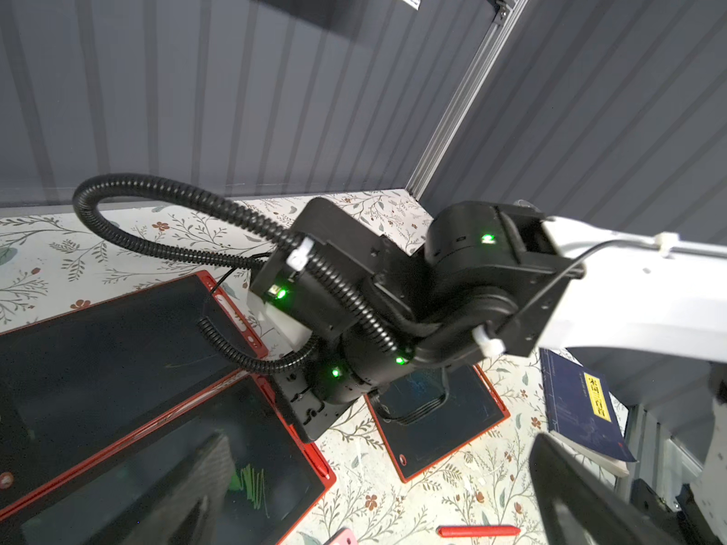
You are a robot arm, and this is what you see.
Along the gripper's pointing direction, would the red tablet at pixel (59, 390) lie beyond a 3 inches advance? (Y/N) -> Y
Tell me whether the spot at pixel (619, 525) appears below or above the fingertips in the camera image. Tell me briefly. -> In the camera image, the spot at pixel (619, 525) is below the fingertips.
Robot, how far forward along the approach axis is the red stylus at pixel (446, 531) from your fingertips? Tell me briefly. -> 4.5 inches ahead.
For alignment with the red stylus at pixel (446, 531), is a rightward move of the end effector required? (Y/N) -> Y
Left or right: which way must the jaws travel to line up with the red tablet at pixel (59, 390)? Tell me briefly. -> Going by the photo, left.
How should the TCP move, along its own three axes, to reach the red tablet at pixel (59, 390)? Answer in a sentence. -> The fingertips will meet the red tablet at pixel (59, 390) after a gripper-frame move of 11.0 inches to the left, 4.7 inches down and 5.3 inches forward.
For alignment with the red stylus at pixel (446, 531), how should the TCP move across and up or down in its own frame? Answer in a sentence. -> Move 2.9 inches to the right and 11.3 inches down.
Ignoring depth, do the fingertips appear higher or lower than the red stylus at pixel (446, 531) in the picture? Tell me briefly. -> In the picture, the fingertips appear higher than the red stylus at pixel (446, 531).
